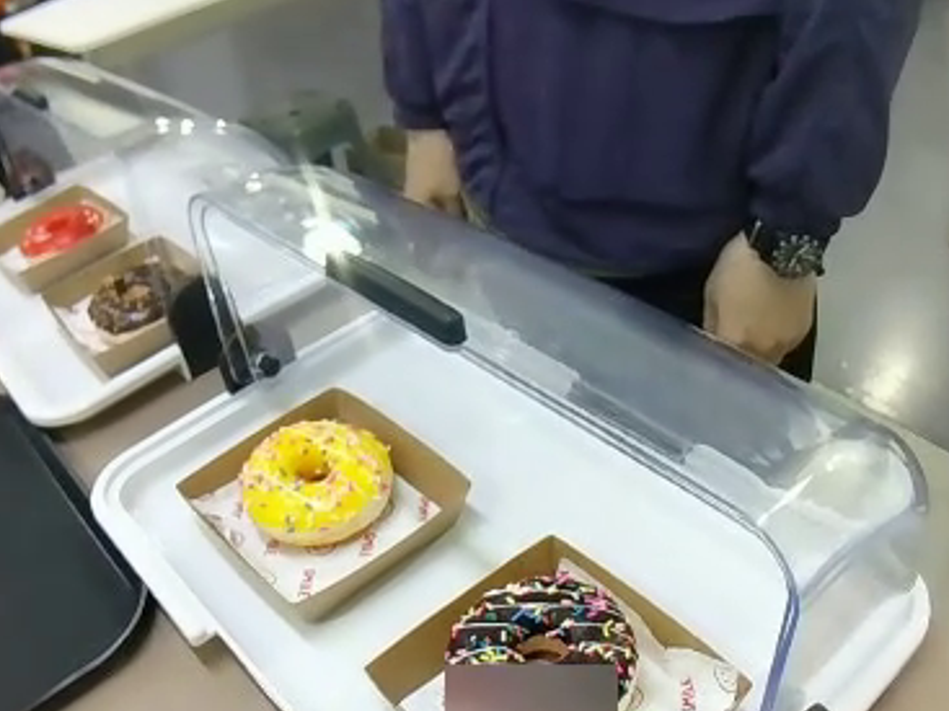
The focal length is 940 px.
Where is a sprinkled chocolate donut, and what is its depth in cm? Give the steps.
Pixel: (539, 619)
Opposite edges: (471, 609), (634, 641)
Apparent span = √((634 - 471)² + (641 - 609)²) = 166 px
Real span ≈ 8.2 cm
Depth = focal length · real span / apparent span = 940 · 8.2 / 166 = 46.4 cm
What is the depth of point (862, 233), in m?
2.22
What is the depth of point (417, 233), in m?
0.45
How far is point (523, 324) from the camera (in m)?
0.37
